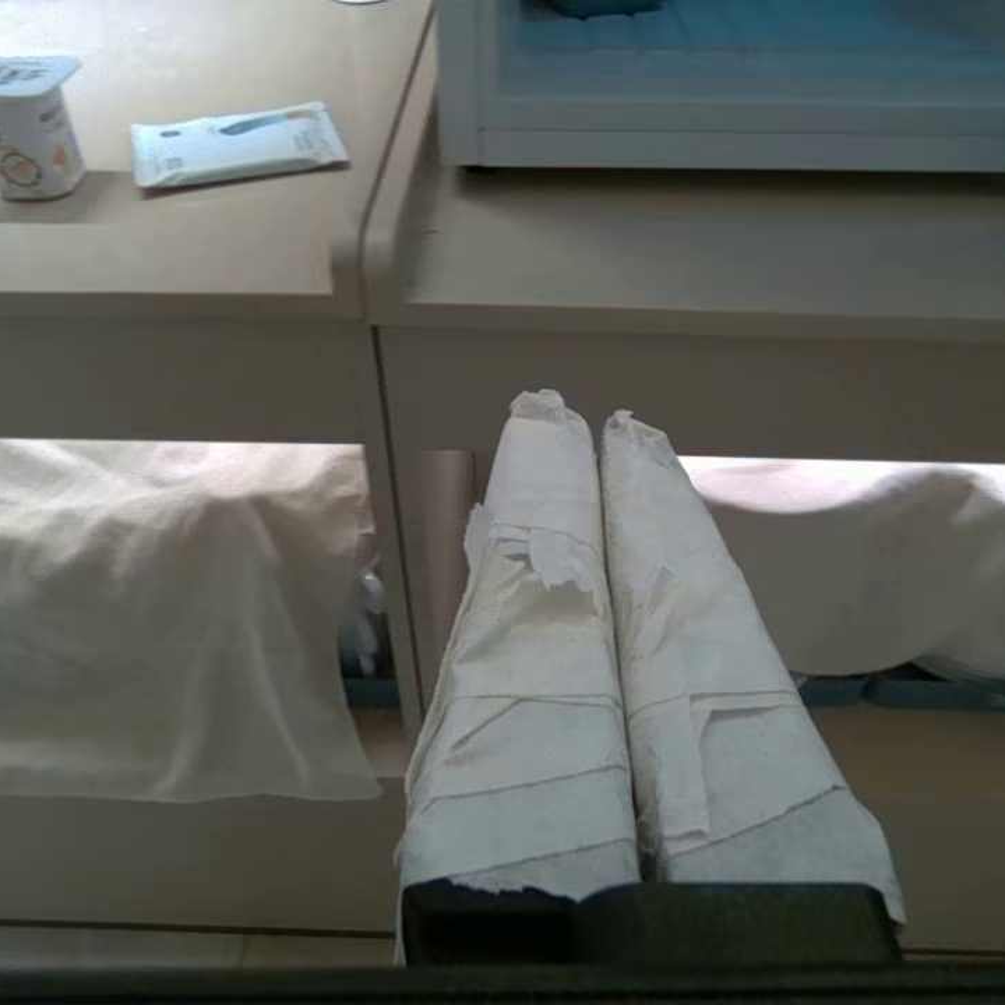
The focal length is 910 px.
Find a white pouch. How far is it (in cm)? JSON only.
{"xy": [284, 141], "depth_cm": 55.3}
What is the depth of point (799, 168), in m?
0.515
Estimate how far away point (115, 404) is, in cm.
49.5
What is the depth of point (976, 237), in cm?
49.3
